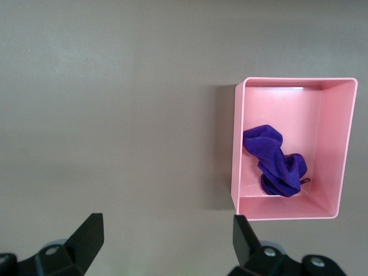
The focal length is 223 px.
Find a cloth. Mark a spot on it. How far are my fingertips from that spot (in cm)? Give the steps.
Where the fingertips would meet: at (170, 219), depth ~ 16.4 cm
Cloth: at (276, 160), depth ~ 52.7 cm
Ahead = object depth - fingertip depth = 52.7 - 16.4 = 36.3 cm
Right of the fingertips ~ 22.8 cm
Down from the fingertips ~ -0.8 cm
Total distance = sqrt(ahead**2 + right**2 + down**2) = sqrt(36.3**2 + 22.8**2 + (-0.8)**2) = 42.9 cm
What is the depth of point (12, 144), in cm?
55.9
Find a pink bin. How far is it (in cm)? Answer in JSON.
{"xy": [236, 167], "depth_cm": 52.8}
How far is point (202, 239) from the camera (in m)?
0.630
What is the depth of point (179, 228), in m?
0.621
